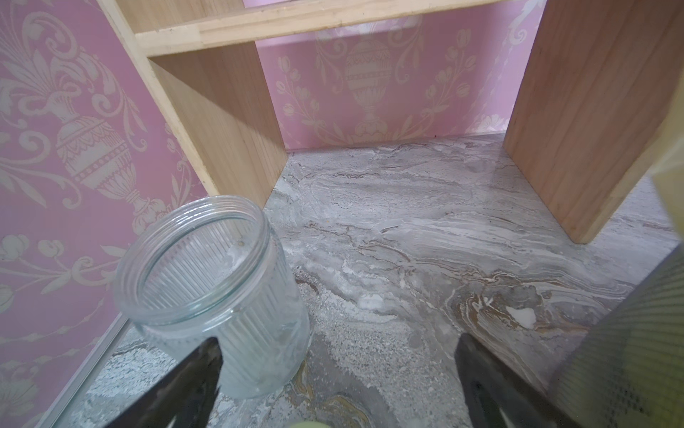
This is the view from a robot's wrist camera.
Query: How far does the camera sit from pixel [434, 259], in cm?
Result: Close to 25.6 centimeters.
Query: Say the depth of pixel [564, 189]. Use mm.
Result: It's roughly 259 millimeters from the lens.
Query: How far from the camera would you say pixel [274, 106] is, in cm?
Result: The camera is 46.9 centimeters from pixel [274, 106].
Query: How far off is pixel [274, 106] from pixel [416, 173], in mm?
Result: Roughly 298 millimeters in a straight line.
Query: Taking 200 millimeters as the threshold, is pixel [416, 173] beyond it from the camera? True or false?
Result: True.
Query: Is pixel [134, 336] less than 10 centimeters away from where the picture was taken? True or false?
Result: False.
